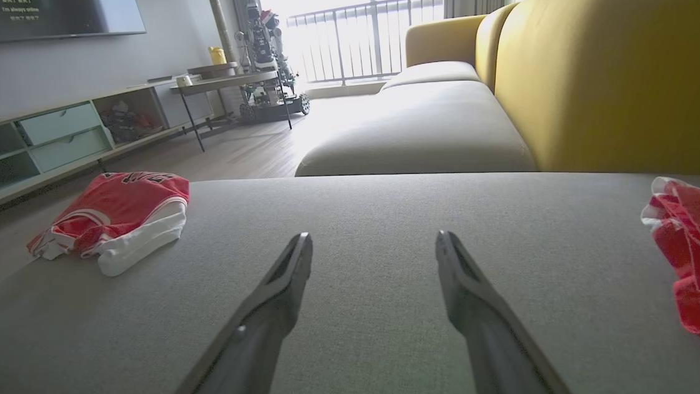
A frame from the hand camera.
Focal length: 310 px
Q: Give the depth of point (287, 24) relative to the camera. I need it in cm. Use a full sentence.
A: The z-distance from the camera to point (287, 24) is 411.6 cm.
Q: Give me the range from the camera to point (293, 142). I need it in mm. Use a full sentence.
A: Seen from the camera, point (293, 142) lies at a depth of 2348 mm.
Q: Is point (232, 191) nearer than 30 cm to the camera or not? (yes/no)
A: No
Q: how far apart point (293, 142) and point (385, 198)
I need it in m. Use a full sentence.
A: The direct distance between point (293, 142) and point (385, 198) works out to 2.024 m.
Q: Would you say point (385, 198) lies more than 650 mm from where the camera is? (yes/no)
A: No
